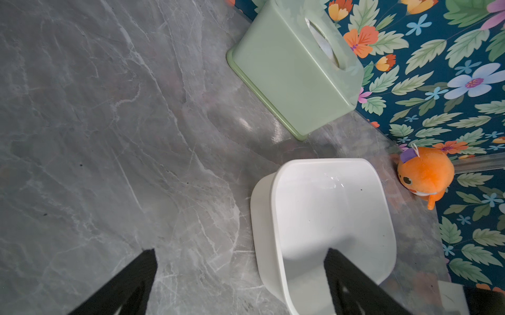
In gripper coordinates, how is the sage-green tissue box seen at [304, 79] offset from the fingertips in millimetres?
82 to the right; 70 up; 197 forward
